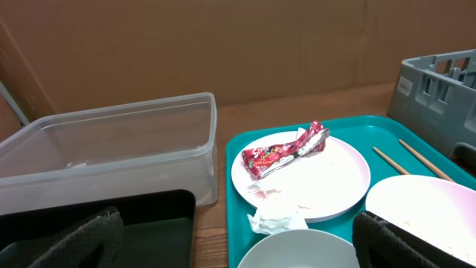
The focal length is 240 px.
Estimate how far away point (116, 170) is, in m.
0.271
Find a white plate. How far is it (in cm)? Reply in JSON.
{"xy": [336, 170], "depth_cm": 34.5}
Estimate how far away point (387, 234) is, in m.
0.074
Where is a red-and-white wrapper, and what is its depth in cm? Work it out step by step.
Location: (265, 159)
Endpoints: (246, 166), (329, 132)
Span in the image = sqrt((329 - 246)^2 + (166 - 132)^2) = 90 px
Physical span ≈ 13.9 cm
Distance from the camera = focal length * physical span / span in the image = 240 * 13.9 / 90 = 37.1 cm
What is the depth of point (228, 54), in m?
0.559
